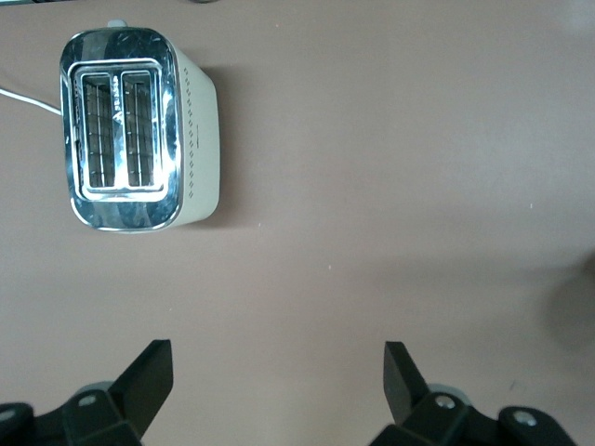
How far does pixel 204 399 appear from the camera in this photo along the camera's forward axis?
661mm

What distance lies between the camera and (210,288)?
0.640 meters

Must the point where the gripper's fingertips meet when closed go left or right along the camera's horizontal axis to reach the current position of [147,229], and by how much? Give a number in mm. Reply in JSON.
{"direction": "left", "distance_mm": 185}

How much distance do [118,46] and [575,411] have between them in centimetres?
88.4

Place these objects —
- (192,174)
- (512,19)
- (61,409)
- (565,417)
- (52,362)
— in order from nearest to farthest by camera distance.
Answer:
(61,409) < (192,174) < (512,19) < (565,417) < (52,362)

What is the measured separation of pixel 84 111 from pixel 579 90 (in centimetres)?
72.4

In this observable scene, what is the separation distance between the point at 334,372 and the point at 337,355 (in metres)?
0.031

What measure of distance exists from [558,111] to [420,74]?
0.733 feet

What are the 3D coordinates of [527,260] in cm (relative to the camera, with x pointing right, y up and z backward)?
(37.5, -5.6, -59.1)

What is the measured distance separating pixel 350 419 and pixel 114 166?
22.23 inches

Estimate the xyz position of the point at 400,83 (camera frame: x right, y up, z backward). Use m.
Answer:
(0.162, 0.233, -0.581)

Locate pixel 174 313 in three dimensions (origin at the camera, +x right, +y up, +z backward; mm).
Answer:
(-228, -157, -651)

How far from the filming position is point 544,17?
0.554 metres

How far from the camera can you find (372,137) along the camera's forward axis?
593 millimetres

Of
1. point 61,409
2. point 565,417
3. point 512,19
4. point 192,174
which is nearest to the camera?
point 61,409

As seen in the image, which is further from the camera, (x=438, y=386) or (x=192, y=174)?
(x=438, y=386)

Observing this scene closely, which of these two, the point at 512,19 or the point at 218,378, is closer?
the point at 512,19

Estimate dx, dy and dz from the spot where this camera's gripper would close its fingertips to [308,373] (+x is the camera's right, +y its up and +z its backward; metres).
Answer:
(0.024, -0.198, -0.476)

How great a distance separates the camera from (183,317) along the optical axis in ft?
2.132

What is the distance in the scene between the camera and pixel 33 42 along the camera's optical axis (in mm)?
626

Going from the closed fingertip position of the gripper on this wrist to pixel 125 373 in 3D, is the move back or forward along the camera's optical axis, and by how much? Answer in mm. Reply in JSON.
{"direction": "back", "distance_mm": 40}

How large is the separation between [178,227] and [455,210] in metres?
0.474

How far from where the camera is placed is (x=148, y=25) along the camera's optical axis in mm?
607

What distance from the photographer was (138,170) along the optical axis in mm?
472

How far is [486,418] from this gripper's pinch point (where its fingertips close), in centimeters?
8.8

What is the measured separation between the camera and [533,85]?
1.853 ft

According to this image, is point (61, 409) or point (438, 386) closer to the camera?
point (61, 409)
